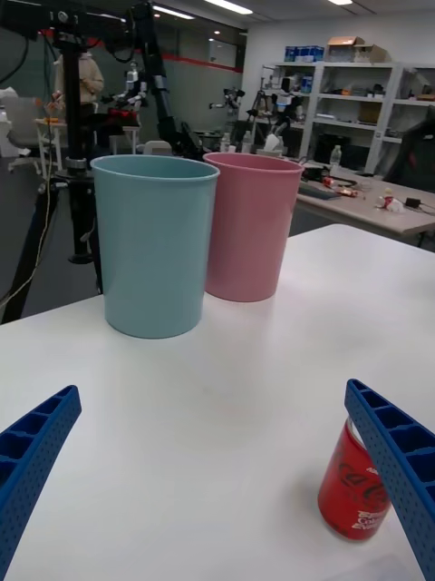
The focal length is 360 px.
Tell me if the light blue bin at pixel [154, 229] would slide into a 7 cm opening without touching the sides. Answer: nope
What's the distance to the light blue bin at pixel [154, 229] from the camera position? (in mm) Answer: The light blue bin at pixel [154, 229] sits about 418 mm away.
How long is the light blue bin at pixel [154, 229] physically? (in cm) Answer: Somewhere around 26.8 cm.
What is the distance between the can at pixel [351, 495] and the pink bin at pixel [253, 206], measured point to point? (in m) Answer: 0.389 m
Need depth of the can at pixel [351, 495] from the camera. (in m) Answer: Close to 0.266 m.
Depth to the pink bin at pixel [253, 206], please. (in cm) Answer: About 53.2 cm from the camera.
